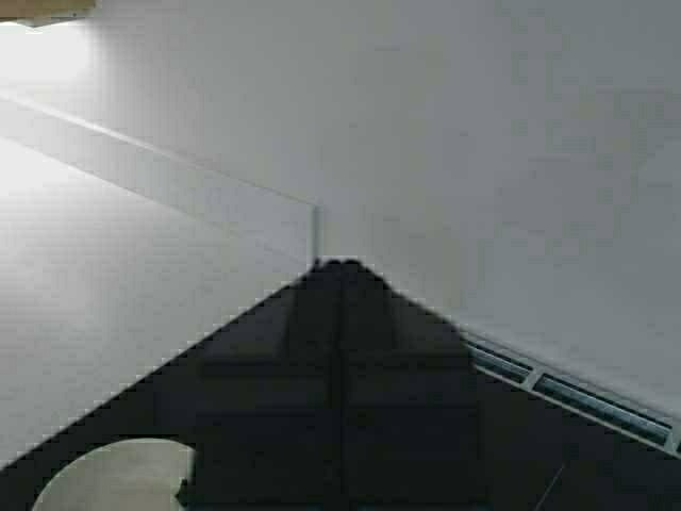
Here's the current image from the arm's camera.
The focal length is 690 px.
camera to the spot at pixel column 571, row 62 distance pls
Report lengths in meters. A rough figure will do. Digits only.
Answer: 0.66
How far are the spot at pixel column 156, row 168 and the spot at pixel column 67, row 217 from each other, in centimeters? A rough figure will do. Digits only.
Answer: 15
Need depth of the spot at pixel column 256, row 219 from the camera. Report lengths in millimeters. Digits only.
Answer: 985
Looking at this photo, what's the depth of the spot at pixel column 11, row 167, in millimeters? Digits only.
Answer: 1195
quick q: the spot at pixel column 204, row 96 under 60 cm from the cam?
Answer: Nope.
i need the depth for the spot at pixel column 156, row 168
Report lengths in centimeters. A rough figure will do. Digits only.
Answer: 106
